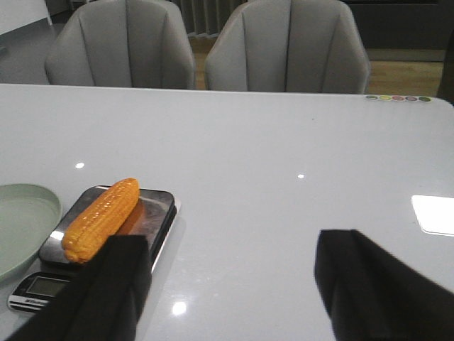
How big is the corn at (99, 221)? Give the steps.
Real size ≈ 12.8 cm
Endpoints: (66, 256), (138, 181)
Size in the image = sqrt((138 - 66)^2 + (256 - 181)^2) = 104 px
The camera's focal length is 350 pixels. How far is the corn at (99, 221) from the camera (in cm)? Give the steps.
Distance = focal length * real size / size in the image = 350 * 12.8 / 104 = 43.1 cm
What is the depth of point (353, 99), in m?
0.804
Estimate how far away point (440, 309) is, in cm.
7.4
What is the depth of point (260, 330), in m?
0.367
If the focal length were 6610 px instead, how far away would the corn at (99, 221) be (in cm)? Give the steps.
Distance = focal length * real size / size in the image = 6610 * 12.8 / 104 = 813.5 cm
